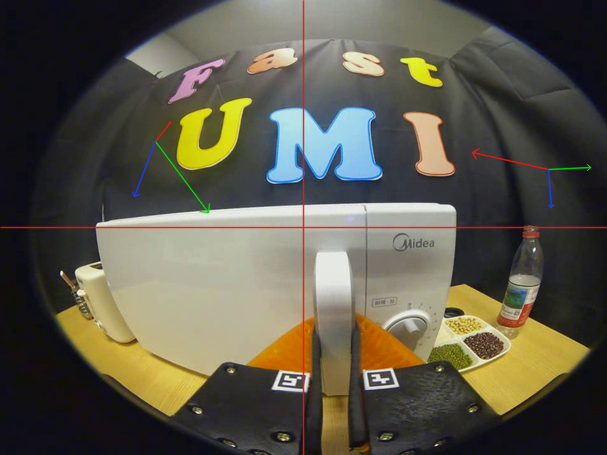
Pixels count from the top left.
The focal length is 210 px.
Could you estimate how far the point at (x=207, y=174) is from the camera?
607 mm
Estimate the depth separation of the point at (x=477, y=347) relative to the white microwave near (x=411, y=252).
44 mm
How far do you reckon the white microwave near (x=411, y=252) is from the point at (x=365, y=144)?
545 mm
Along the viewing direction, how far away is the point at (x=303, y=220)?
125 mm
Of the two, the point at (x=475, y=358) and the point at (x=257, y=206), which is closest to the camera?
the point at (x=475, y=358)
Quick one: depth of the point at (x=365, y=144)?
556 mm
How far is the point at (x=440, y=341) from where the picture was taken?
213 mm
